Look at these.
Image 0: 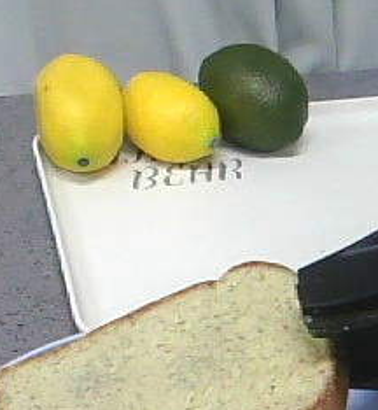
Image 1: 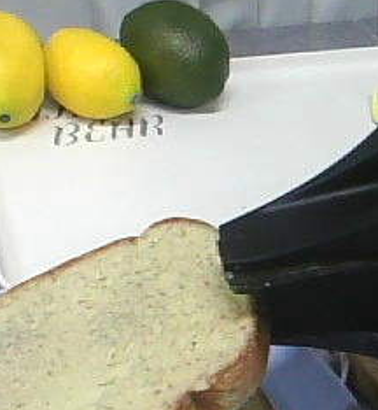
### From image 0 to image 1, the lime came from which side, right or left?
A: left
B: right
B: right

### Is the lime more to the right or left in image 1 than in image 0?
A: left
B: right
A: left

